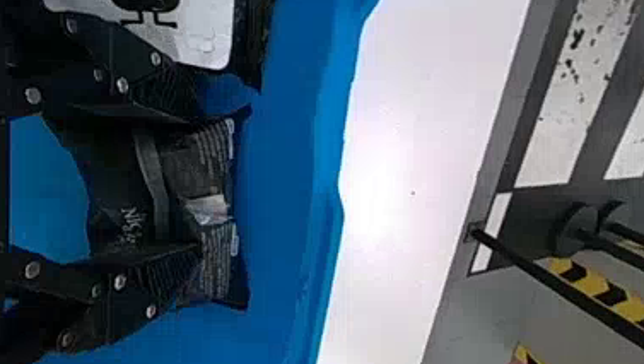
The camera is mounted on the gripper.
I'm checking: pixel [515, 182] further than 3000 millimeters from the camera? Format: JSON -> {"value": false}
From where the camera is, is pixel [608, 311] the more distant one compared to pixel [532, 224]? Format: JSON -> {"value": false}
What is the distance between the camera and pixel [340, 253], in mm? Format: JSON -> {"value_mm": 286}
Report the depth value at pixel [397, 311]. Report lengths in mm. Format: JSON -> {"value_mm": 347}
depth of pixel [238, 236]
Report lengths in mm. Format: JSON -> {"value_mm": 209}
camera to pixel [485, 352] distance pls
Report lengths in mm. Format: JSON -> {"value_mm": 2158}
